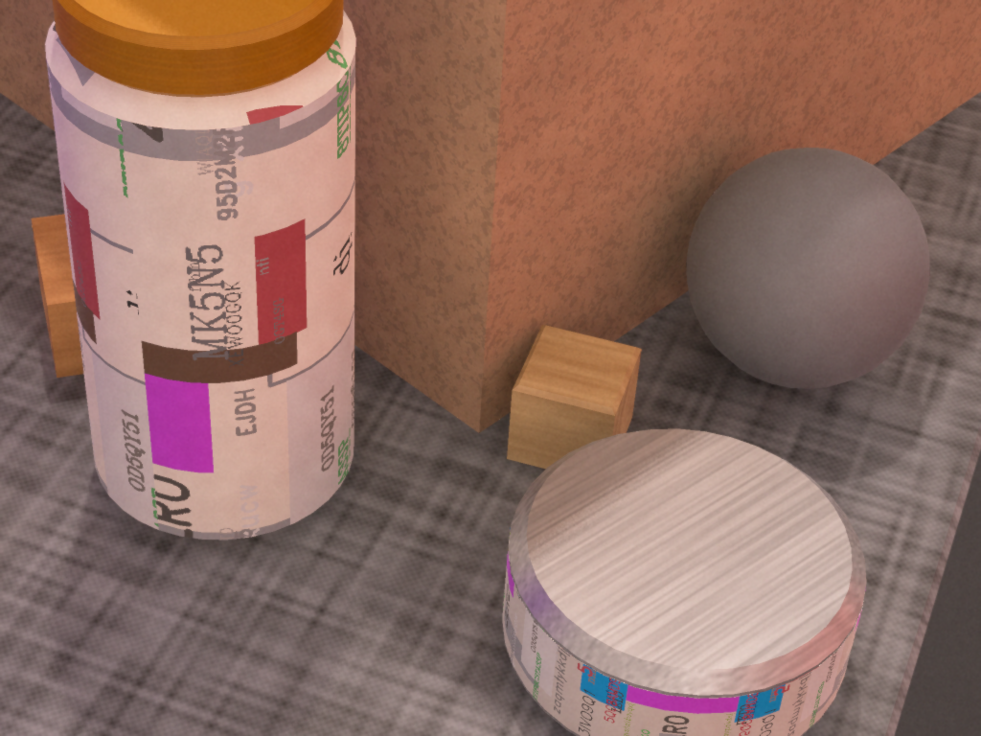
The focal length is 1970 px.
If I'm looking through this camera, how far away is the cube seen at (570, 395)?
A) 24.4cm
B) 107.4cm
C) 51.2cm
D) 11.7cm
C
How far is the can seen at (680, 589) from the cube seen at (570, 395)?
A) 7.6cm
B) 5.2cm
A
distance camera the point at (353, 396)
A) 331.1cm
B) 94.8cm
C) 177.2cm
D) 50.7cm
D
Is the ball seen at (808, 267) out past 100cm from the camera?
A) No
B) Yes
A
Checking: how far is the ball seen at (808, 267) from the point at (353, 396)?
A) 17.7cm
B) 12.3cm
B
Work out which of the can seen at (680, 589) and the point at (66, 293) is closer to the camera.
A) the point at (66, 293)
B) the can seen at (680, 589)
B
